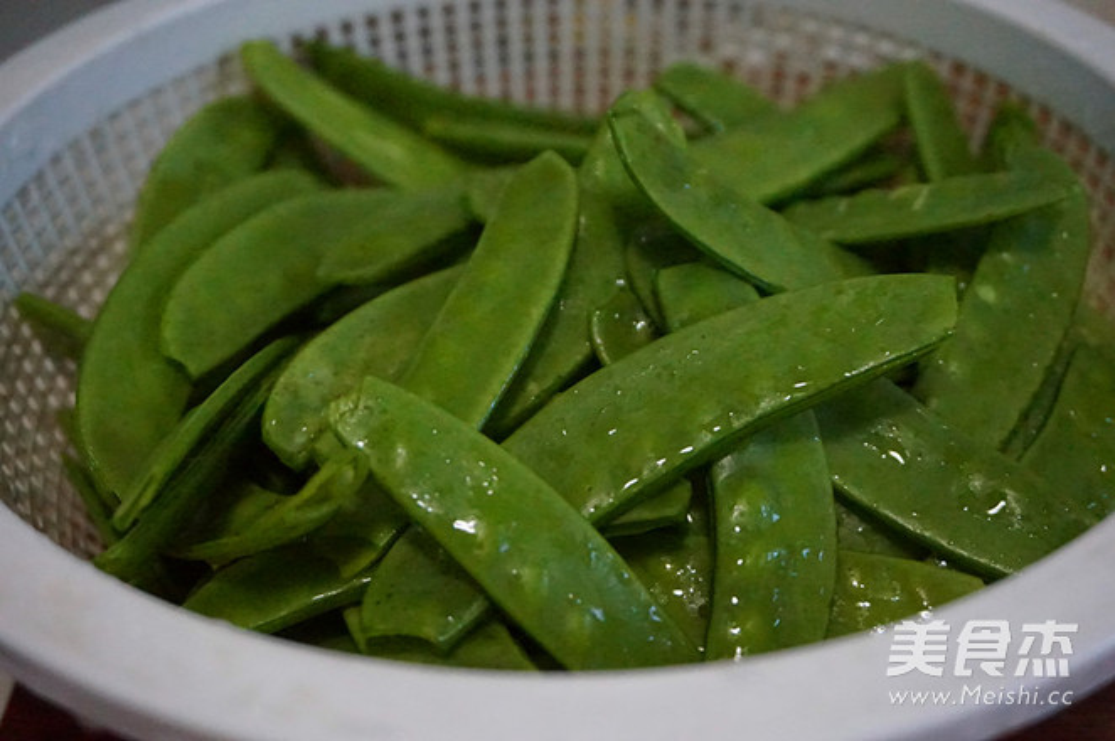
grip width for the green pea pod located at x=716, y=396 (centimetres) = 1.9
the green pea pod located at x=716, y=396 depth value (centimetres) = 24.4
